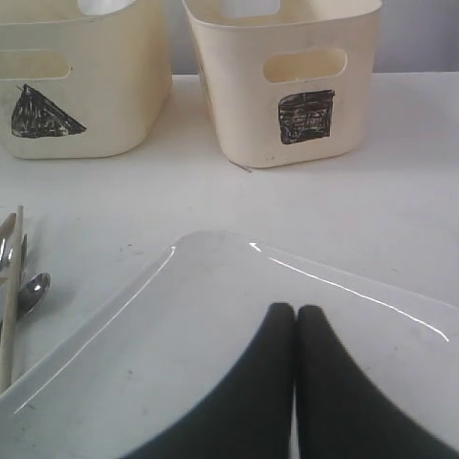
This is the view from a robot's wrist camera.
1. Question for the scene: gripper goes 40 centimeters ahead in its facing direction — is the white square plate seen at [182, 315] still beyond it? Reply YES or NO.
NO.
2. Is the gripper currently to the right of the white square plate seen at [182, 315], so that it must move left? Reply YES or NO.
YES.
